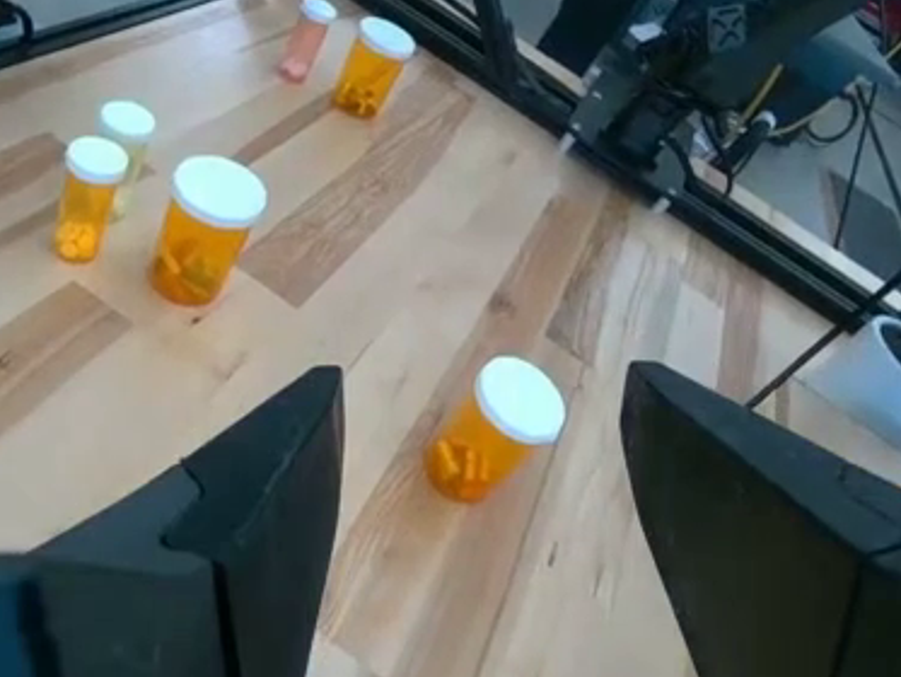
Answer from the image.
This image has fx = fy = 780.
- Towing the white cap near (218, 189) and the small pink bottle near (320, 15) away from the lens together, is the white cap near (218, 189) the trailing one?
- yes
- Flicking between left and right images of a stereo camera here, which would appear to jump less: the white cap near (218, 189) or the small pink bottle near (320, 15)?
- the small pink bottle
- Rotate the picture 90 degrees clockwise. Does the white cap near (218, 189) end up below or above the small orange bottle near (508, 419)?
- above
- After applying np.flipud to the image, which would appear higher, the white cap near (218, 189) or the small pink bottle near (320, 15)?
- the white cap
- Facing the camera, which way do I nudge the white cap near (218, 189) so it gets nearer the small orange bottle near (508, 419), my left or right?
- left
